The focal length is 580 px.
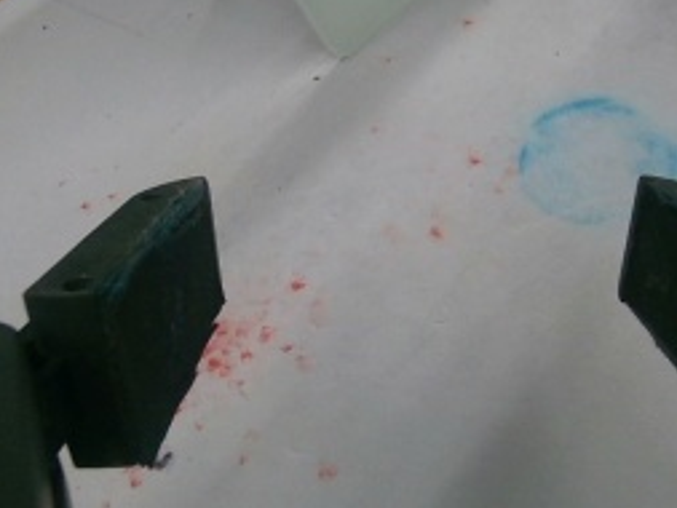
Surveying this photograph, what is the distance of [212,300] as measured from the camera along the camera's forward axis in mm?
112

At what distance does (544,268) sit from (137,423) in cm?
11.3

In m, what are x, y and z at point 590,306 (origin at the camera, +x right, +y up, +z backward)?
(0.065, -0.013, -0.144)

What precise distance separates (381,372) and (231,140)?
0.119m

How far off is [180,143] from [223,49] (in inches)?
2.21

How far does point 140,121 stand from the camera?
0.846ft

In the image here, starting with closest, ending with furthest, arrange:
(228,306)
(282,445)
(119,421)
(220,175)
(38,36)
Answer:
1. (119,421)
2. (282,445)
3. (228,306)
4. (220,175)
5. (38,36)

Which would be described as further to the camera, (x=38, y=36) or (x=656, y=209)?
(x=38, y=36)

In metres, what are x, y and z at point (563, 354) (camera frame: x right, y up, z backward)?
(0.056, -0.025, -0.140)

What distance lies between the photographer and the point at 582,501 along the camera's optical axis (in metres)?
0.122

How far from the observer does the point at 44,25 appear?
1.125 ft

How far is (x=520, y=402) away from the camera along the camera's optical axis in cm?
13.8

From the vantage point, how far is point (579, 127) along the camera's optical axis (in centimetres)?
17.5

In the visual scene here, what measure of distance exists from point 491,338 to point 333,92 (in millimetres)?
121

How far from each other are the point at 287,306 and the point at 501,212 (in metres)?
0.070

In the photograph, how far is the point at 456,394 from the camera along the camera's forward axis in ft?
0.475

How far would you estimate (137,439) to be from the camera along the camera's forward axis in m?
0.081

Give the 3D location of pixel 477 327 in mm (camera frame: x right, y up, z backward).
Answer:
(37, -20, -152)

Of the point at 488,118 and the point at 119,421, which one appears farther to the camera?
the point at 488,118

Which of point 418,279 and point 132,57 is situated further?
point 132,57

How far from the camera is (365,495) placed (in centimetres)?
14.0

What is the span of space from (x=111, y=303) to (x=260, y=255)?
118 millimetres

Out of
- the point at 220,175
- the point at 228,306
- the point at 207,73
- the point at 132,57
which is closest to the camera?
the point at 228,306
